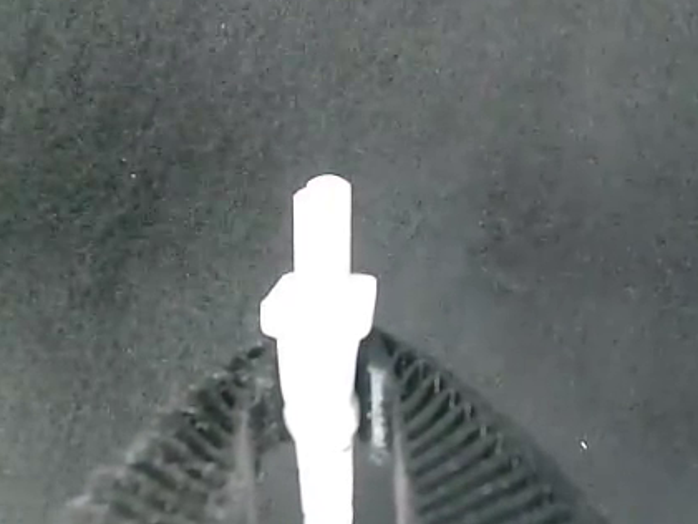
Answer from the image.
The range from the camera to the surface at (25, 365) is 204 millimetres.
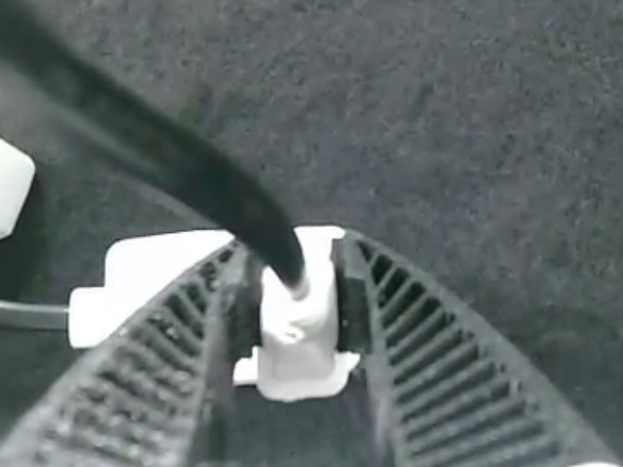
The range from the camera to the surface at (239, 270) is 121 millimetres.
